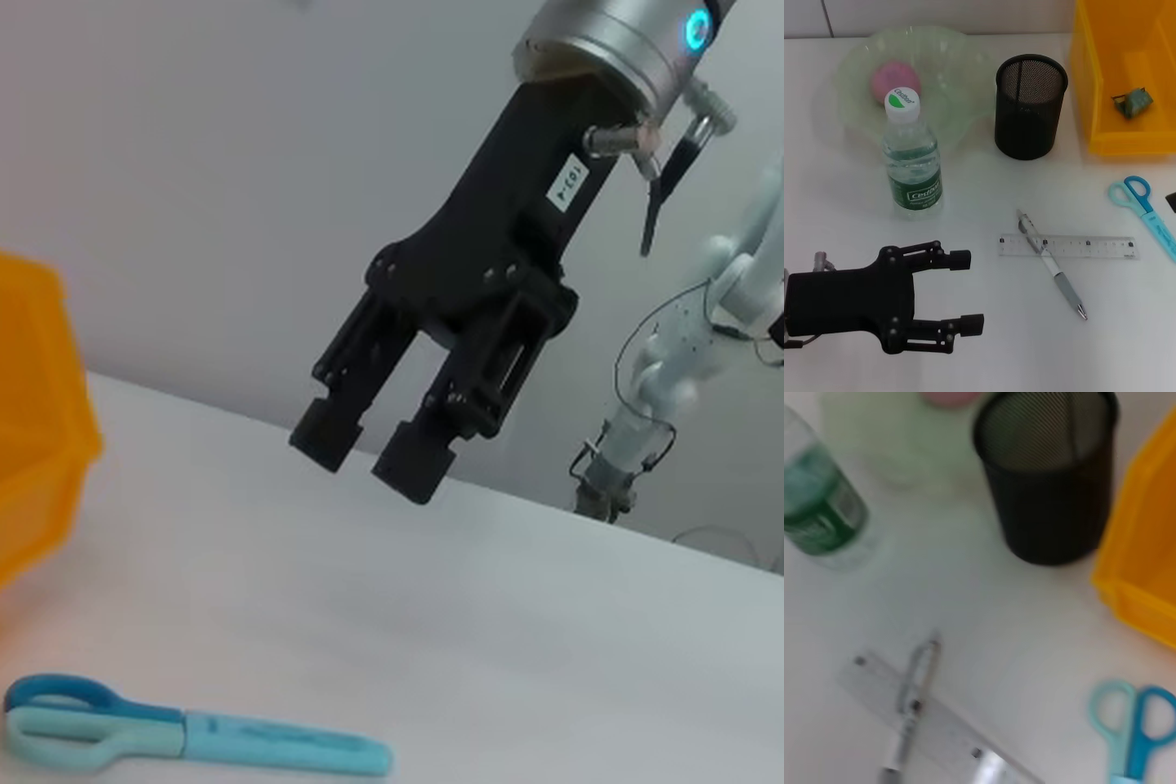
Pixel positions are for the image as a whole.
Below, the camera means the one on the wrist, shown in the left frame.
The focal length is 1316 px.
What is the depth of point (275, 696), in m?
0.46
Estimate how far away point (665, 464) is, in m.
2.40
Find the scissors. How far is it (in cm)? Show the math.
Pixel: (185, 736)
Endpoints: (5, 719), (390, 751)
Apparent size = sqrt((390 - 5)^2 + (751 - 719)^2) = 386 px
Actual size ≈ 12.1 cm
Depth = focal length * actual size / apparent size = 1316 * 12.1 / 386 = 41.3 cm
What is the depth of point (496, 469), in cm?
84.1
